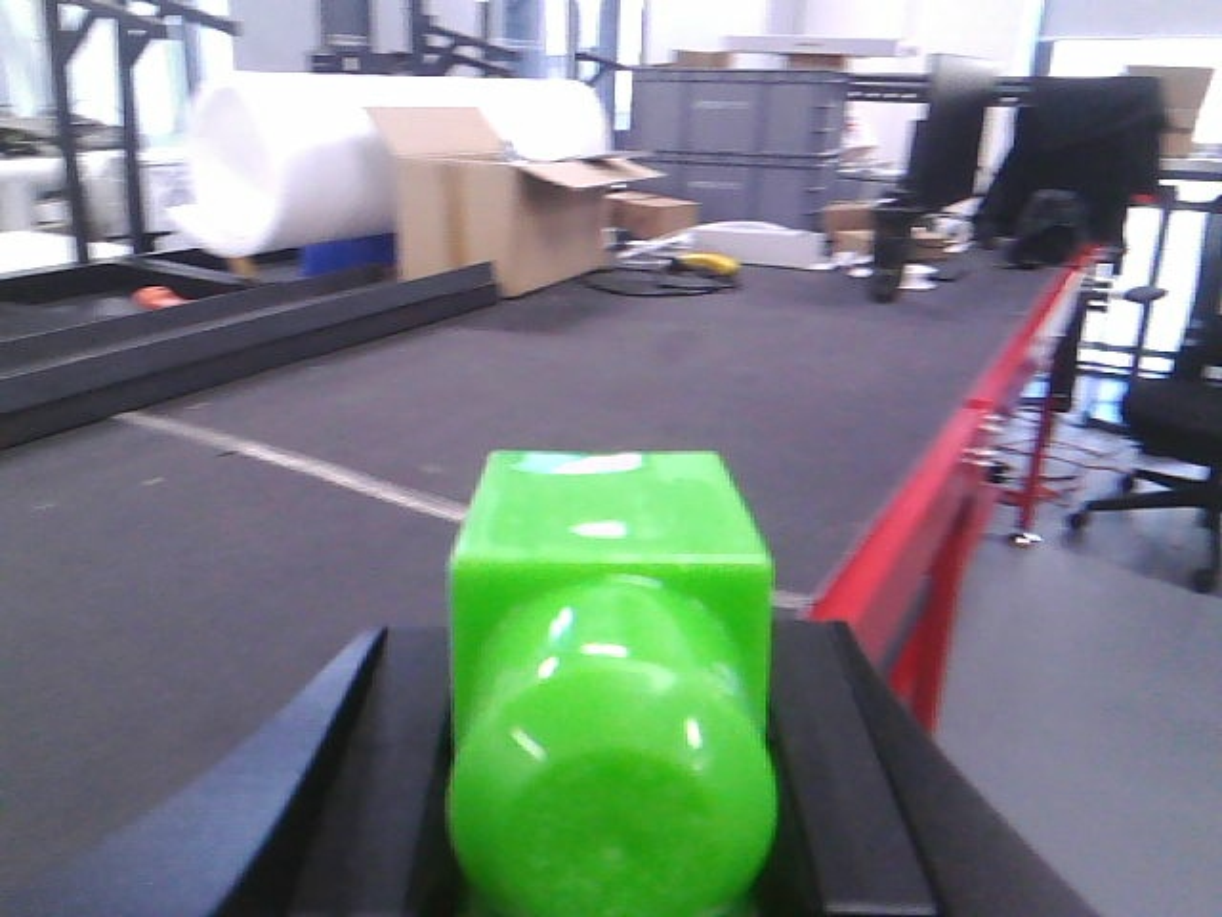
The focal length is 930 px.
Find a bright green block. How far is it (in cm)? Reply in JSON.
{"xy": [613, 788], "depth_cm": 8.1}
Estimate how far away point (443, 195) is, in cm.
163.5
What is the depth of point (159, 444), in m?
1.019
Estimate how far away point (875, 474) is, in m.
1.024
